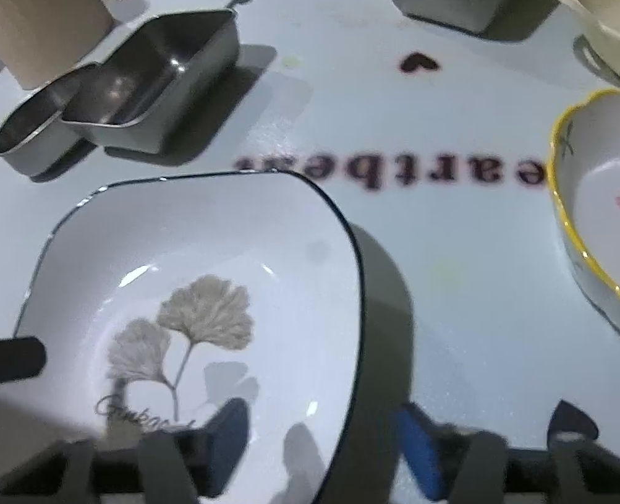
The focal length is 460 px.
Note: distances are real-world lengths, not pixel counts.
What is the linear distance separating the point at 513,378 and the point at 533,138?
14.4 centimetres

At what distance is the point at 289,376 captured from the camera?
0.19m

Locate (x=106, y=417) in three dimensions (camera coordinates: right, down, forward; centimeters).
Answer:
(-10.4, 8.0, 20.3)

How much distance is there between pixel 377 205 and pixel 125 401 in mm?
163

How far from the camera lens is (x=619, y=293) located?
14.4cm

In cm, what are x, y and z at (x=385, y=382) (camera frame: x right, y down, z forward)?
(3.2, 5.5, 18.7)

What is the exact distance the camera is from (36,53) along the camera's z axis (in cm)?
40.8

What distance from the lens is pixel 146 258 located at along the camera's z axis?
239 millimetres

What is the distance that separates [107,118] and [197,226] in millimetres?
157

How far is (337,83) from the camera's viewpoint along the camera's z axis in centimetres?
29.8

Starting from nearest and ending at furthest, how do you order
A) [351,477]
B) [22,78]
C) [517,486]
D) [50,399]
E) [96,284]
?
[517,486] < [351,477] < [50,399] < [96,284] < [22,78]

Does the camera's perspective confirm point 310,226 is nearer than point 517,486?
No

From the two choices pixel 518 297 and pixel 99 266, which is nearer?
pixel 518 297

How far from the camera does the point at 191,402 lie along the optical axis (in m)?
0.20

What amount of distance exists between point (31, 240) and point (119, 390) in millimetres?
164

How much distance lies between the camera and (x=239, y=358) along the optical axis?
203 millimetres

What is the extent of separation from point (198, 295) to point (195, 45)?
0.759 ft

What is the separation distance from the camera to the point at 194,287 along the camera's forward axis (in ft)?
0.75

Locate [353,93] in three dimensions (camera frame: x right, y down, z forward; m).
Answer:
(0.028, -0.105, 0.289)

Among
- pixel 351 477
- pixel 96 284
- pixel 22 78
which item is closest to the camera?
pixel 351 477

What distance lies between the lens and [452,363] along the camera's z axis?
18.3 cm

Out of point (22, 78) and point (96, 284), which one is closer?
point (96, 284)

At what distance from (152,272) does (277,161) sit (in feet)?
0.32
